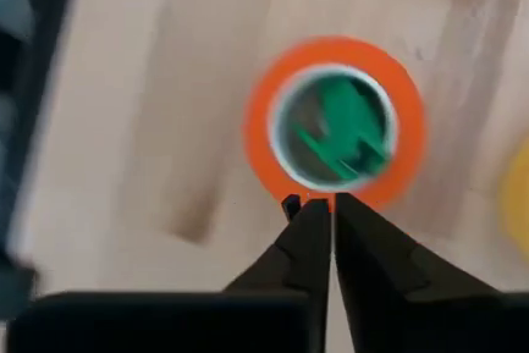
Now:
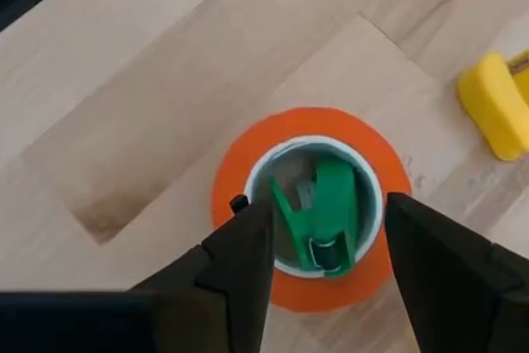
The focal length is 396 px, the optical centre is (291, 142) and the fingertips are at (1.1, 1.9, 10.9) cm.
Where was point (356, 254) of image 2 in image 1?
[388, 146]
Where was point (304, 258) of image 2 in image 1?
[344, 173]
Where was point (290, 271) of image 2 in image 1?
[339, 188]
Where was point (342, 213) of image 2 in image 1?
[353, 125]
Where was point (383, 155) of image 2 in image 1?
[370, 57]
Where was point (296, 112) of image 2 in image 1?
[282, 60]
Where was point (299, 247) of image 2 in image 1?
[335, 167]
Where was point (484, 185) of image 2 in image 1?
[479, 19]
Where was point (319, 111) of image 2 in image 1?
[300, 48]
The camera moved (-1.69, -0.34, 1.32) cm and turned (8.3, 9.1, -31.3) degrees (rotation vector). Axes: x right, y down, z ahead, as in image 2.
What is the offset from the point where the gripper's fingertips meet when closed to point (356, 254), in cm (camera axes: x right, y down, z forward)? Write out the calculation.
Match in image 1: (388, 146)
Lens distortion: small
With the camera's turn undone = (388, 146) rotated by (-8.3, -9.1, 31.3) degrees = (296, 234)
Disparity in x = 296 - 356 = -60 px
Pixels from centre = 296 - 291 = 5 px
Depth = (focal length * move right - pixels from centre * move ahead) / disparity = (396 * (-1.69) - 5 * 1.32) / (-60) = (-669.24 - 6.6) / (-60) = -675.84 / (-60) = 11.3 cm
Right of the camera = (x - centre x) * depth / focal length = (356 - 291) * 11.3 / 396 = 1.9 cm
Down from the camera = (y - centre y) * depth / focal length = (254 - 142) * 11.3 / 396 = 3.2 cm
Offset = (right, down, depth) - fingertips = (1.9, 3.2, 11.3) - (1.1, 1.9, 10.9) = (0.8, 1.3, 0.4) cm
Between the fingers? maybe
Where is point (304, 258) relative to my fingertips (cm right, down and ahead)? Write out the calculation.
Match in image 1: (344, 173)
Lens distortion: small
With the camera's turn undone = (344, 173) rotated by (-8.3, -9.1, 31.3) degrees = (244, 236)
Disparity in x = 244 - 304 = -60 px
Pixels from centre = 244 - 291 = -47 px
Depth = (focal length * move right - pixels from centre * move ahead) / disparity = (396 * (-1.69) - (-47) * 1.32) / (-60) = (-669.24 - (-62.04)) / (-60) = -607.2 / (-60) = 10.1 cm
Right of the camera = (x - centre x) * depth / focal length = (304 - 291) * 10.1 / 396 = 0.3 cm
Down from the camera = (y - centre y) * depth / focal length = (258 - 142) * 10.1 / 396 = 3.0 cm
Offset = (right, down, depth) - fingertips = (0.3, 3.0, 10.1) - (1.1, 1.9, 10.9) = (-0.8, 1.1, -0.8) cm
Between the fingers? yes
